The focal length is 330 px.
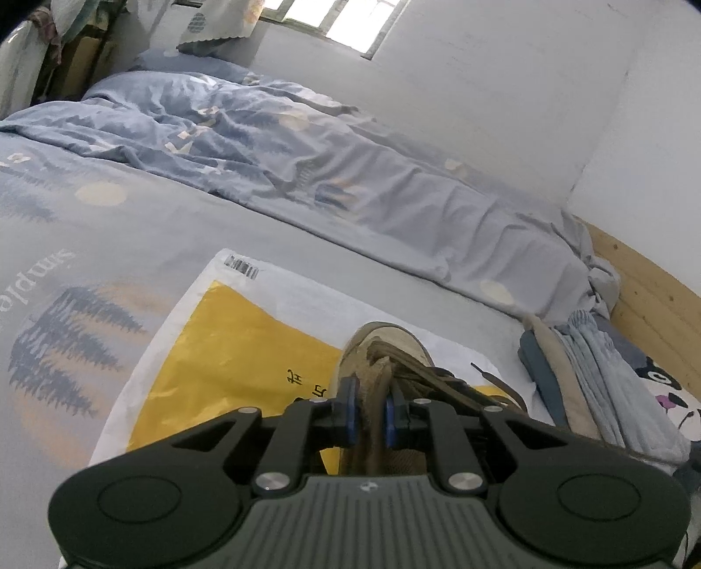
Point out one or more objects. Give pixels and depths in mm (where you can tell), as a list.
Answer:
- yellow-and-white bag (228, 345): 219 mm
- bed (131, 210): 318 mm
- brown lace (380, 396)
- tan shoe (386, 350)
- quilt (306, 161): 697 mm

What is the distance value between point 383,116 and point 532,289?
87.8 centimetres

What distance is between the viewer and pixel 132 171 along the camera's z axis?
0.398 m

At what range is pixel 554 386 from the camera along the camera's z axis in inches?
16.91

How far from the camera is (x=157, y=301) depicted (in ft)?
0.767

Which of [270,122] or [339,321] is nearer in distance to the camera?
[339,321]

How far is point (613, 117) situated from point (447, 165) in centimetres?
115.5

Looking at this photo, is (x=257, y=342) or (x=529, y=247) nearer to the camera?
(x=257, y=342)

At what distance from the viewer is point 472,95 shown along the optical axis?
1.141m

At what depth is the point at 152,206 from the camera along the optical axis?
351 mm

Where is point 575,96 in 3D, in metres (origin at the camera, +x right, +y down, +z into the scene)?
(1.038, -1.057, 1.140)

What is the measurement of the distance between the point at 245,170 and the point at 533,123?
1.330 metres

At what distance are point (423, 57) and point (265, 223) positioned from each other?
1.131 metres

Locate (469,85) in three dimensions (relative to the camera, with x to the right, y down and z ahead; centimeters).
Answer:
(43.2, -94.9, 111.8)

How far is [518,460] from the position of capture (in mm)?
63

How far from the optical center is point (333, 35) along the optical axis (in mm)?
1036

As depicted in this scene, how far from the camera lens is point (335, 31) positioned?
3.374 feet

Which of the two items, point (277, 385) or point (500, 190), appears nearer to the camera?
point (277, 385)
